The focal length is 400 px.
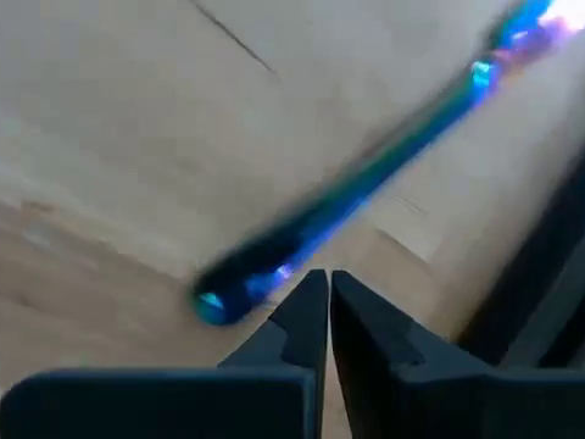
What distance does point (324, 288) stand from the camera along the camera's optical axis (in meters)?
0.091

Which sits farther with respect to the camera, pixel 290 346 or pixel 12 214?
pixel 12 214

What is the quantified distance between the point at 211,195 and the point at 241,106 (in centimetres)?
2.6

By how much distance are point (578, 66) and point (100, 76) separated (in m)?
0.178

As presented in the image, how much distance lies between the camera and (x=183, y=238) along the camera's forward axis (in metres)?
0.112

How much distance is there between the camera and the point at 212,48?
0.100 m

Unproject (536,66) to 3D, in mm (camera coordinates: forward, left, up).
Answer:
(150, -94, 59)

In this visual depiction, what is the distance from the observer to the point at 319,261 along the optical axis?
13.4 centimetres

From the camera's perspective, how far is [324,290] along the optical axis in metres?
0.089

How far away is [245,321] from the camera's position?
127 millimetres

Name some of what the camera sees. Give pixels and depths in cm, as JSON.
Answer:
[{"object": "blurred utensil", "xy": [355, 183], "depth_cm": 12.9}]

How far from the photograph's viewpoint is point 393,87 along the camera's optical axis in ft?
0.413

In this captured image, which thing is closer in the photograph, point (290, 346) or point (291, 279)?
point (290, 346)

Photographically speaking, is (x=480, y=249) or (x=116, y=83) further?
(x=480, y=249)

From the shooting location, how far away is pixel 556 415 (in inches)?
1.36

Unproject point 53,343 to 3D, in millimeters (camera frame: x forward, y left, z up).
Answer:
(105, 64, -33)

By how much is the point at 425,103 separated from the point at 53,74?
0.109 metres

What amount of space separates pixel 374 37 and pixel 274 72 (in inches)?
1.35
